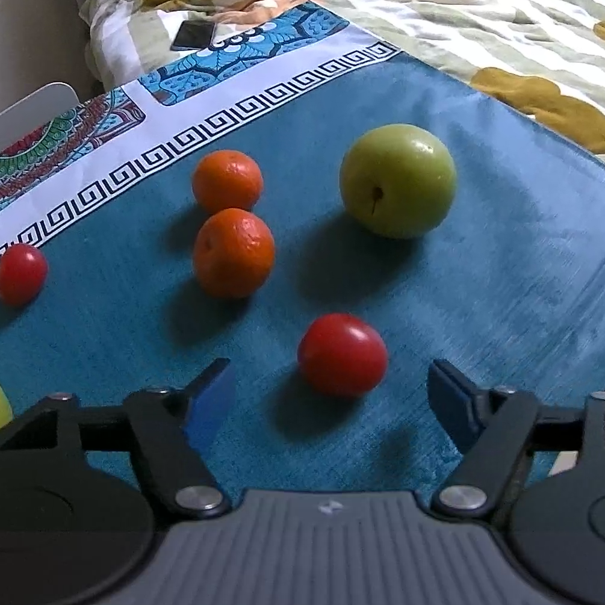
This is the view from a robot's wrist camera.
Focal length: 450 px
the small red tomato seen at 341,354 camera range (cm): 16.0
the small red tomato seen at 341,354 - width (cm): 3.3
